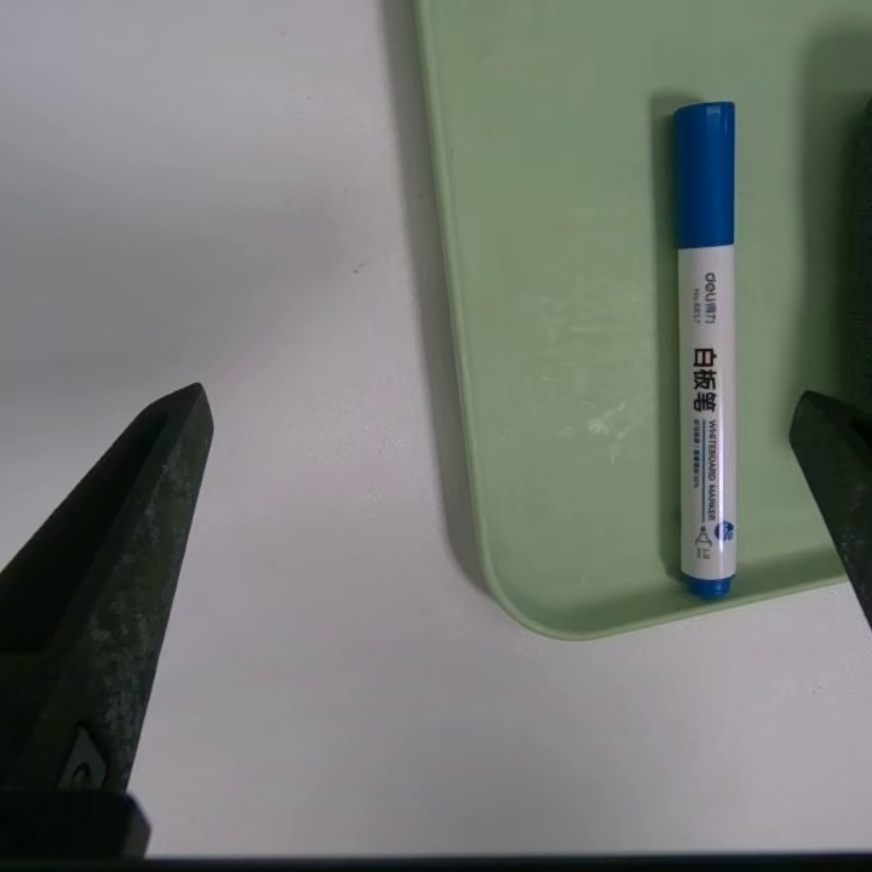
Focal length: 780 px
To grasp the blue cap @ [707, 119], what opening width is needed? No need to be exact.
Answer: 16 mm
